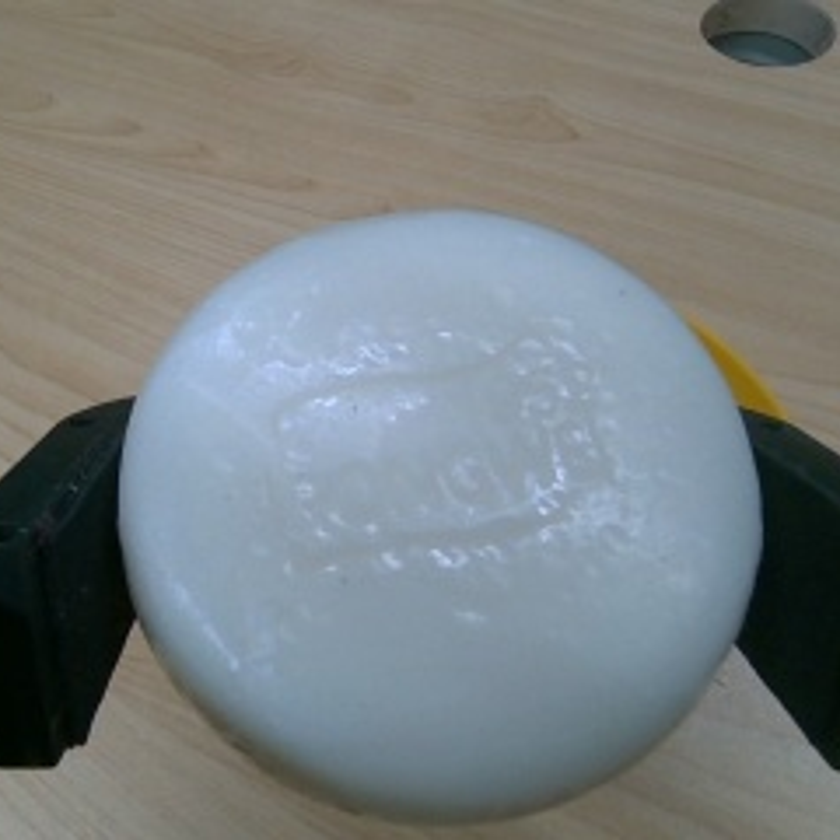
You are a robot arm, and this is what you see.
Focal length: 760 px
object width the round white soap bar (cm)	6.1
depth at the round white soap bar (cm)	7.1
